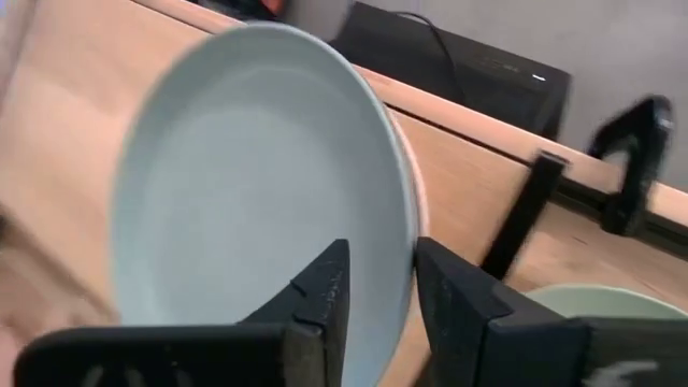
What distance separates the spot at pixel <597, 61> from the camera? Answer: 34.2 inches
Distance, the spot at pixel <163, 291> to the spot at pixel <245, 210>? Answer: 2.9 inches
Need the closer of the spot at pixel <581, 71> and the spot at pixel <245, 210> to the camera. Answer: the spot at pixel <245, 210>
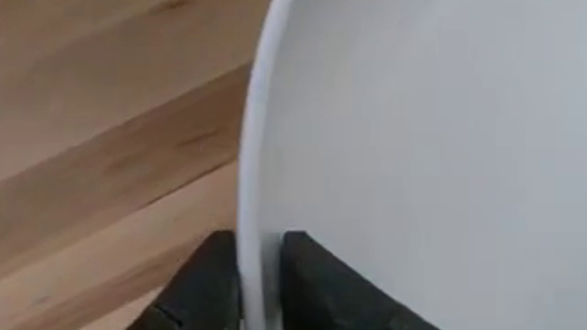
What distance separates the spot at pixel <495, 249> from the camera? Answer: 6.3 inches
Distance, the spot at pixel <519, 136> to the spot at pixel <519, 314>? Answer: 1.9 inches
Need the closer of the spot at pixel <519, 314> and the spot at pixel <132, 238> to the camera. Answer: the spot at pixel <519, 314>
